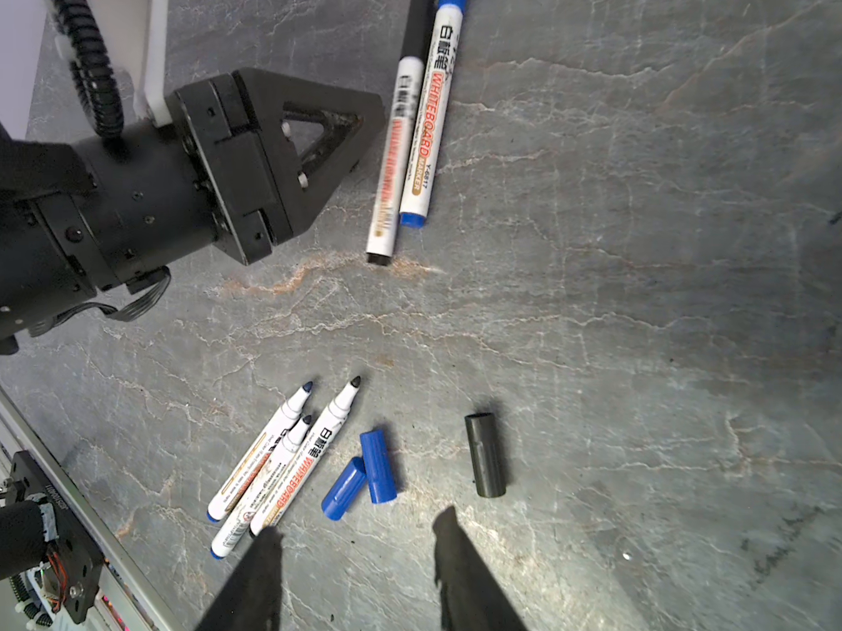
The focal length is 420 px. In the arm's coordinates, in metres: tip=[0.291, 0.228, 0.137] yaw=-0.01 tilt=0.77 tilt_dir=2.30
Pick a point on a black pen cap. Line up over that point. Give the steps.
Black pen cap: at (484, 455)
Spot straight below the gripper: (495, 445)
Offset right in the picture ≈ -0.004 m
Offset up in the picture ≈ -0.004 m
Picture right, in the arm's axes = (cos(yaw), sin(yaw)) = (cos(-0.01), sin(-0.01)) = (1.000, -0.010)
Picture up, in the arm's axes = (-sin(yaw), cos(yaw)) = (0.010, 1.000)
Move = offset right * picture right + offset up * picture up = -0.004 * (1.000, -0.010) + (-0.004) * (0.010, 1.000) = (-0.004, -0.004) m
Target = tip + move = (0.291, 0.228) + (-0.004, -0.004) = (0.287, 0.224) m
Length of the move = sqrt((-0.004)^2 + (-0.004)^2) = 0.006 m
Lined up before moving (within 0.02 m)? 0.006 < 0.02, so yes
